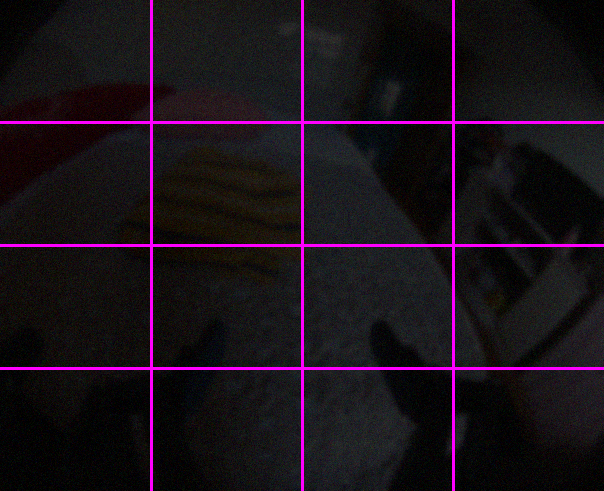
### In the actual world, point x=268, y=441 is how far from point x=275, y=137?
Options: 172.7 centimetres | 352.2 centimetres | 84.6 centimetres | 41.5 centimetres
84.6 centimetres

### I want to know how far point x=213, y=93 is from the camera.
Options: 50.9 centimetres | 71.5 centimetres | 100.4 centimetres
50.9 centimetres

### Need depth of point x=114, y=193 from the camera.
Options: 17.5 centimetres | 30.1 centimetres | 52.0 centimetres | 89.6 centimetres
30.1 centimetres

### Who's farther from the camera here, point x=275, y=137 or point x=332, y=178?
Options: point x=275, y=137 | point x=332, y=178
point x=275, y=137

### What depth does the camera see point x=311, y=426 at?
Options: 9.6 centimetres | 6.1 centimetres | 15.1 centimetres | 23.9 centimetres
15.1 centimetres

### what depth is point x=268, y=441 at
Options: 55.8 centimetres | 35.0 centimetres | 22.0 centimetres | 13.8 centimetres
13.8 centimetres

